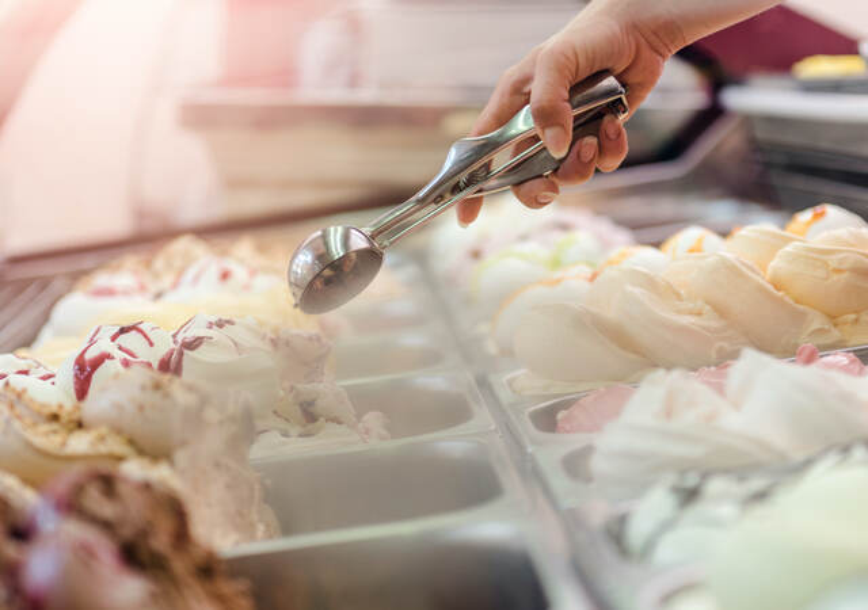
Roughly how far is the metal scoop at [456, 180] from the scoop bowl at [332, 267] in the actual scene?
Answer:
Approximately 8.5 centimeters.
Quick one: depth of the scoop bowl at [332, 267]?
Answer:
Approximately 69.1 centimeters.
Find the distance between the metal scoop at [456, 180] and the camera.
Answer:
Approximately 68.8 centimeters.
Which of the spot at [72, 403] or the spot at [855, 160] is the shorter distance from the camera?
Answer:
The spot at [72, 403].
The spot at [521, 491] is how far from the camera?
Answer:
Approximately 59.0 centimeters.
Distance from the spot at [855, 160] to the spot at [521, 491]?
Answer:
Approximately 46.3 centimeters.
Say the depth of the spot at [779, 468].
Answer:
Approximately 52.4 centimeters.
Checking: how far is the spot at [72, 403] from the spot at [779, 468]?
Answer:
Approximately 33.6 centimeters.
